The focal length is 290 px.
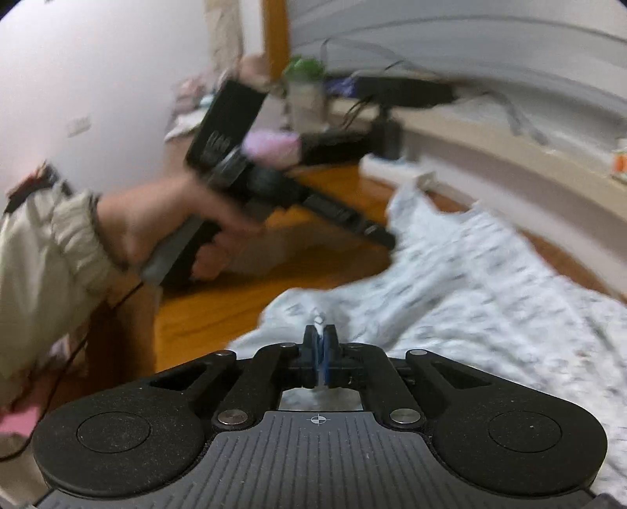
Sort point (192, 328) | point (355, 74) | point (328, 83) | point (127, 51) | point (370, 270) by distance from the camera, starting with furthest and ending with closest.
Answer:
point (127, 51)
point (328, 83)
point (355, 74)
point (370, 270)
point (192, 328)

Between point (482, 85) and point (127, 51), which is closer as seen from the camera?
point (482, 85)

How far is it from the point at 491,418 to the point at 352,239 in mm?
263

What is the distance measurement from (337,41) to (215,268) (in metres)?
0.712

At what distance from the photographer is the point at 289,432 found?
0.172 ft

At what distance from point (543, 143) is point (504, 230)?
150 millimetres

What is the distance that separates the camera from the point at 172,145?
0.894 meters

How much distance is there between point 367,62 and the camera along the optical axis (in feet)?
1.831

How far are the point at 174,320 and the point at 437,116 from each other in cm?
40.6

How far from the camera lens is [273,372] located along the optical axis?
3.02 inches

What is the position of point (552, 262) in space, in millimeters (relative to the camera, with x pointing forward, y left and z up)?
(254, -266, -3)

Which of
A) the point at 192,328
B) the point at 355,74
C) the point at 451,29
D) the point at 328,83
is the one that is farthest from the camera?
the point at 328,83

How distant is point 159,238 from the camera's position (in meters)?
0.229

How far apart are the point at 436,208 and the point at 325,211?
0.734 ft

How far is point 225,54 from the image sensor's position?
3.526 ft

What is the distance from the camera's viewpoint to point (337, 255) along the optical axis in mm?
286

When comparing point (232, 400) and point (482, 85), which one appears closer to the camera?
point (232, 400)

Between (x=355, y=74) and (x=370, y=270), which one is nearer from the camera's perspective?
(x=370, y=270)

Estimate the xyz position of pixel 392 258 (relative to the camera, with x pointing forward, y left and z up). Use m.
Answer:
(0.268, -0.069, 0.001)

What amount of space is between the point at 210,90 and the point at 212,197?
1426 mm

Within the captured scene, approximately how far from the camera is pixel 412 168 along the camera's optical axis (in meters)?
0.420

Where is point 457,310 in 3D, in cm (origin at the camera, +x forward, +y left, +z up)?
(19.3, -10.1, -3.7)

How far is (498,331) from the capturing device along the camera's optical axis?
0.175m
